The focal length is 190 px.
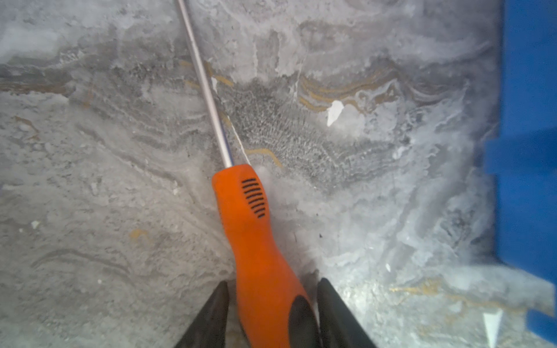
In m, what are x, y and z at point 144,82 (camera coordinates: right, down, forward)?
(-0.065, -0.044, 0.097)

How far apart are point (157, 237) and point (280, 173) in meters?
0.07

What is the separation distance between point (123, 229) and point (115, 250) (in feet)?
0.04

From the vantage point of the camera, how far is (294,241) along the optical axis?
0.323ft

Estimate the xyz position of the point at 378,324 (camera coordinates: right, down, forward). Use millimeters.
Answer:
(53, 71, 99)

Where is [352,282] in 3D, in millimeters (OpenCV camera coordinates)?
(39, 51, 99)

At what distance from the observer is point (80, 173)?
0.10 metres

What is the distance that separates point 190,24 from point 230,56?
0.97 inches

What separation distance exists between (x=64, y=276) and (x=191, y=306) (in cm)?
6.5

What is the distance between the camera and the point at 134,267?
9.7 centimetres

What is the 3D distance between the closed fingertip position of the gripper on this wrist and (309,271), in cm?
2.0

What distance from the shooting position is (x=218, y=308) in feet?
0.25

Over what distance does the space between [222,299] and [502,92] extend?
162 millimetres

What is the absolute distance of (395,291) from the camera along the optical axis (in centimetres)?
9.9

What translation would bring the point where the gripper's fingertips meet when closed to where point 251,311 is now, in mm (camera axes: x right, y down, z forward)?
(-8, -3, -20)

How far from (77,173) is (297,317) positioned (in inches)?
4.75

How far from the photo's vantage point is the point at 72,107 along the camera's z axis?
9.6 cm

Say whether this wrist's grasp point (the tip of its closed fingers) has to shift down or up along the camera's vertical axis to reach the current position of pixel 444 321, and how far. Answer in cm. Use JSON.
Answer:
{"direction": "down", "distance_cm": 1.9}

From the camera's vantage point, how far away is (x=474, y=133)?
0.10 m

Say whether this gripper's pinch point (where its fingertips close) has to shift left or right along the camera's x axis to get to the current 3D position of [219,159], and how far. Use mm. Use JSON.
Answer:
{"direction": "left", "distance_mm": 27}

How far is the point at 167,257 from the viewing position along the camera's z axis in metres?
0.10

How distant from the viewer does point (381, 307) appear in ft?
0.33
